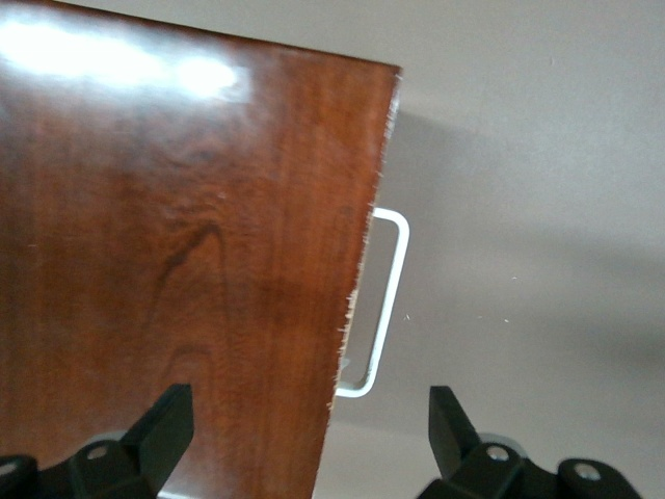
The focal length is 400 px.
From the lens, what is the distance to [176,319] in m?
0.279

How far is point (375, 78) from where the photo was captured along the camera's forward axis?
0.234m

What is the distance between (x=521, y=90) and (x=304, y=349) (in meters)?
0.356

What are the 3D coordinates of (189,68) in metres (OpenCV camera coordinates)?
(-0.087, -0.110, 0.237)

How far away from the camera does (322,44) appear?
0.424m

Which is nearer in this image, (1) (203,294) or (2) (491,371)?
(1) (203,294)

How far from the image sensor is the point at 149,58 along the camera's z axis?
23.7 centimetres

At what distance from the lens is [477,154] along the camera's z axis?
0.444 m

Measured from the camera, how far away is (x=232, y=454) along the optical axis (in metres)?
0.306

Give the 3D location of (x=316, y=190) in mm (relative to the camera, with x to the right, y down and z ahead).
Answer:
(-12, -39, 252)

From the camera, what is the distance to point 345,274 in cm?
26.5

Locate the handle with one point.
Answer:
(389, 300)

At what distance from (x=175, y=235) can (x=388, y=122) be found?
154 mm

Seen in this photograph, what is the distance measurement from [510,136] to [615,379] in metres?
0.337

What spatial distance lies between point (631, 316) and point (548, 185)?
0.646 ft

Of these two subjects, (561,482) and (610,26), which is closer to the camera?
(561,482)

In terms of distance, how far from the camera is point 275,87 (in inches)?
9.37

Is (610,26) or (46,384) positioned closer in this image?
(46,384)
